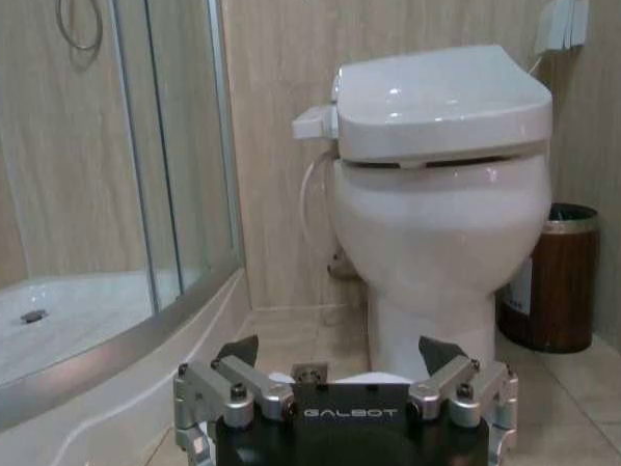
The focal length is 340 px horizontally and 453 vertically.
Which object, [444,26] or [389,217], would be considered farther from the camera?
[444,26]

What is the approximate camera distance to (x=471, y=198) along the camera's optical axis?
1.539 ft

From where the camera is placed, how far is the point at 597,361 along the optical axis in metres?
0.832

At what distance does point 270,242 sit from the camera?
125.7 centimetres

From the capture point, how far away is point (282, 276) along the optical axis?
4.169 ft

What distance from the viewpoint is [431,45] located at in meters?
1.102

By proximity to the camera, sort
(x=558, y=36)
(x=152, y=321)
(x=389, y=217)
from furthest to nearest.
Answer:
(x=558, y=36) > (x=152, y=321) > (x=389, y=217)

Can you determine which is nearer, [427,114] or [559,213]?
[427,114]

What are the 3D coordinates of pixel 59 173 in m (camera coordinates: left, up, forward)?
(0.942, 0.167, 1.302)

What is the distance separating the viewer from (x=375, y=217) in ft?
1.856

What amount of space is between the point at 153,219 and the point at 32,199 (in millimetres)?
850

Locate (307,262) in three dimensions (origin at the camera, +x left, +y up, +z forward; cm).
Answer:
(0.7, -8.0, 125.2)

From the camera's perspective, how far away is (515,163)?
465 millimetres

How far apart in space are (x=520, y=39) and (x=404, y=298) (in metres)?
0.883

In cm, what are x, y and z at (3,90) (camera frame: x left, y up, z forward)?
(111.6, 38.8, 127.6)

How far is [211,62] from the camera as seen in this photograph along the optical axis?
1147 mm

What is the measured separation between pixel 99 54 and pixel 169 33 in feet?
1.419

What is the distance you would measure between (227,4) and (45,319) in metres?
1.002

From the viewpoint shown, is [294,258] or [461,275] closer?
[461,275]

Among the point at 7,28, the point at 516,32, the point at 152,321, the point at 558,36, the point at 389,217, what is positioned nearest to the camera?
the point at 389,217

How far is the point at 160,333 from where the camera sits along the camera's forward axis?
799 millimetres

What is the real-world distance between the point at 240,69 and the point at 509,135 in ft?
3.117

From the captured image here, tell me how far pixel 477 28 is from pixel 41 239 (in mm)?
1696
